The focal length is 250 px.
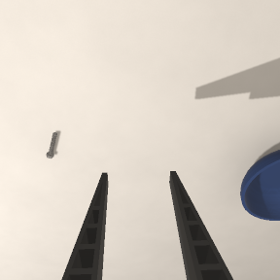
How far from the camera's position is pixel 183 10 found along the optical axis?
0.155 meters

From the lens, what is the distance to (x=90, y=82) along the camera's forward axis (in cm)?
18.9

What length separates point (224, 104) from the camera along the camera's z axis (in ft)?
0.676

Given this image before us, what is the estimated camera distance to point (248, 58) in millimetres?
180

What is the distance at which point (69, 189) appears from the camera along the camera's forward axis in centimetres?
27.1

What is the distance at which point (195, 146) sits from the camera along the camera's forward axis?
236mm

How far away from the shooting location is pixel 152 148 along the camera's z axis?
0.236 m

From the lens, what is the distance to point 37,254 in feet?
1.178

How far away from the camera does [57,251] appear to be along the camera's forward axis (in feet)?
1.160
